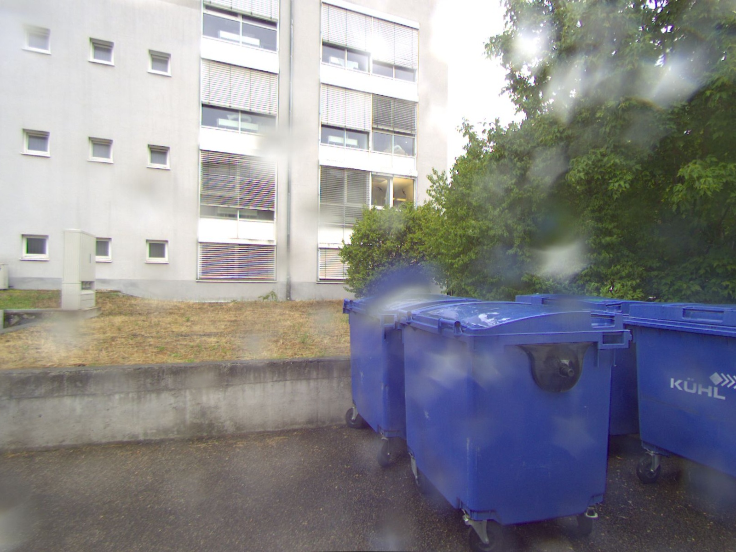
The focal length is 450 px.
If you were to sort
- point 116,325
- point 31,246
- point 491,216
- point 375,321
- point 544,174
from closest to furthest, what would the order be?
point 375,321 < point 116,325 < point 544,174 < point 491,216 < point 31,246

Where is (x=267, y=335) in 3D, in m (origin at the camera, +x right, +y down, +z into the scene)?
(-1.40, 0.79, 6.30)

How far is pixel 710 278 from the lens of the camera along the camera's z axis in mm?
6624

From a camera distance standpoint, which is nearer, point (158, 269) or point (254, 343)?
point (254, 343)

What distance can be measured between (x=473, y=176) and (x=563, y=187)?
2.67 m

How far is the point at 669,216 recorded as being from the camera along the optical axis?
7.13 m

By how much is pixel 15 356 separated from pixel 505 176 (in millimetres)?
7319

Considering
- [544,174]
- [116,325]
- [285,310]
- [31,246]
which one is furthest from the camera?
[31,246]

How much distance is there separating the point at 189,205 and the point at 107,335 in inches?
410

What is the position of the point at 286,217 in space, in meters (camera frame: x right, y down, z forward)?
(-3.05, -2.12, 17.04)

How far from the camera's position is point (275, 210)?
16.9m

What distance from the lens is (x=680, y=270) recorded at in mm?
6963

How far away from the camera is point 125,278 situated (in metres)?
14.8

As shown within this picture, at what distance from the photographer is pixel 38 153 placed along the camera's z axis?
45.5 feet

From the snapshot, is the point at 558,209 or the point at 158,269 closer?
the point at 558,209

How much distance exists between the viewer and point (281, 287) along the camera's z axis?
16999 millimetres

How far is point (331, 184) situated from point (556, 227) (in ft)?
50.9

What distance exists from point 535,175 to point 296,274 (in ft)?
36.1

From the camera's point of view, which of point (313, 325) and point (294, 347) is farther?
point (313, 325)

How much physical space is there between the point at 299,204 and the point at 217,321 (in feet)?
32.4

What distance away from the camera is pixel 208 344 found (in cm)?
554

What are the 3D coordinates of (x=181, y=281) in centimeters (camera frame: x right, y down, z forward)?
(-641, 18, 1553)

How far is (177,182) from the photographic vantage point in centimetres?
1549
